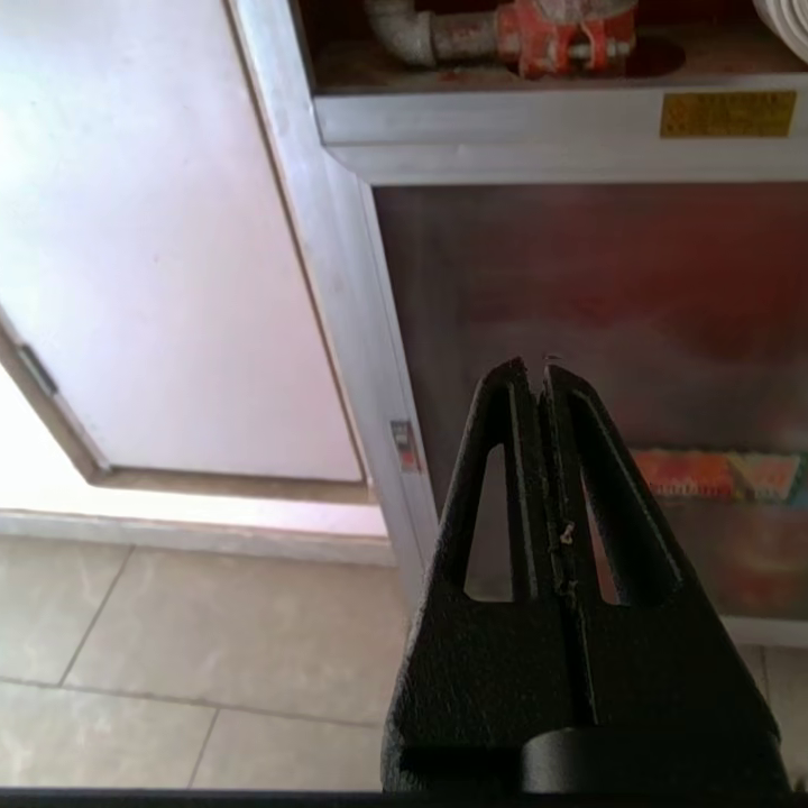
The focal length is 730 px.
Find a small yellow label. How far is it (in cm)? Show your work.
Position in the image: (697, 113)
Edge pixels: (662, 114), (792, 114)
Size in pixels = 792 − 662 = 130 px
True size ≈ 9.1 cm
Depth = focal length × true size ÷ size in pixels = 730 × 9.1 ÷ 130 = 51.1 cm
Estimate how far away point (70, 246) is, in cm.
97.8
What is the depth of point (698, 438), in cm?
76.8
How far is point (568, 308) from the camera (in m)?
0.67
